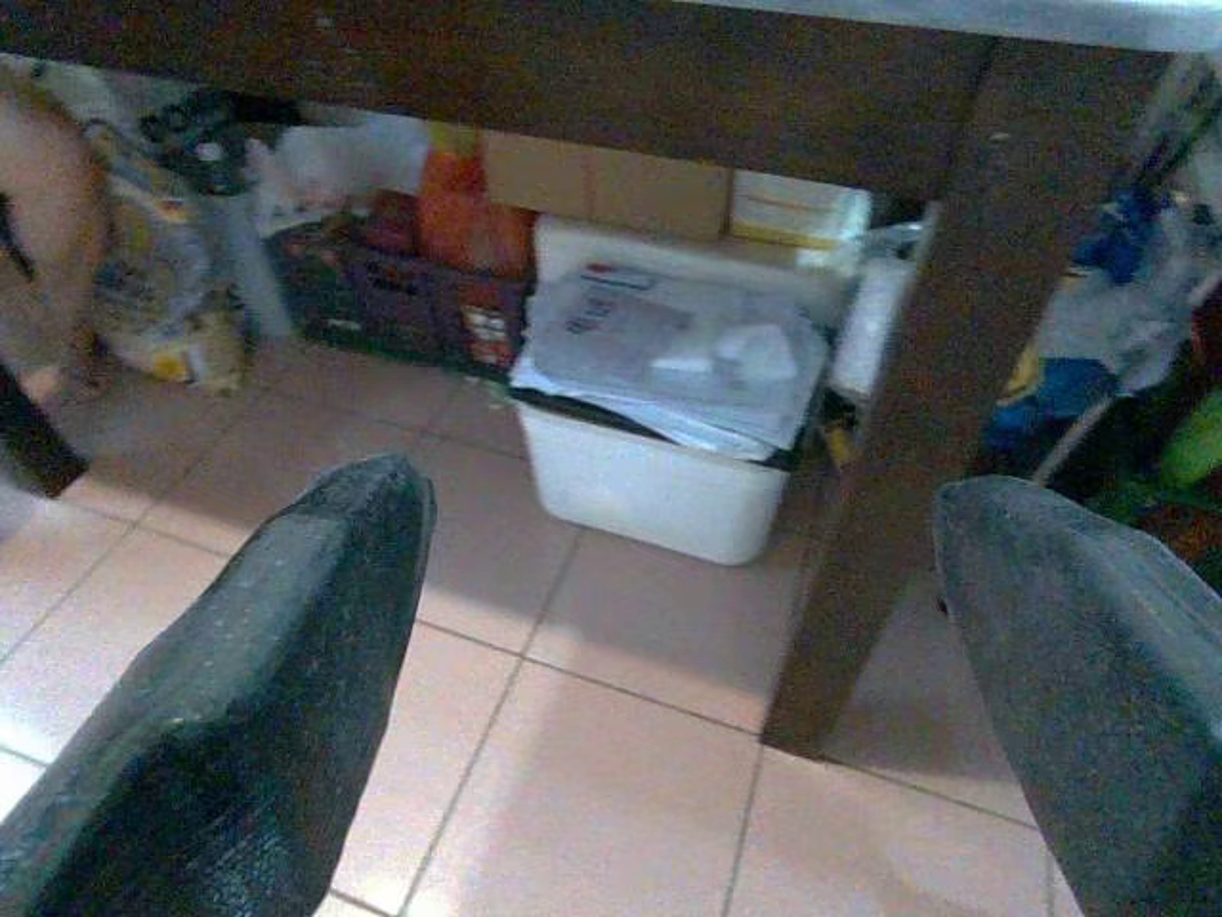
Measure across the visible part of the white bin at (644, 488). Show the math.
Real size ≈ 29.0 cm
Endpoints: (531, 459), (773, 522)
Size in pixels = √((773 - 531)² + (522 - 459)²) = 250 px
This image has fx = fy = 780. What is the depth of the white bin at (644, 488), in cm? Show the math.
Depth = focal length × real size / size in pixels = 780 × 29.0 / 250 = 90.5 cm
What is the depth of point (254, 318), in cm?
123.9
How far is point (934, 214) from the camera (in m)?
0.361
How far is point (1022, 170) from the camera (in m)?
0.325
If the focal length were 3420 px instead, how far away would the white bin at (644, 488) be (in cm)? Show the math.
Depth = focal length × real size / size in pixels = 3420 × 29.0 / 250 = 396.7 cm
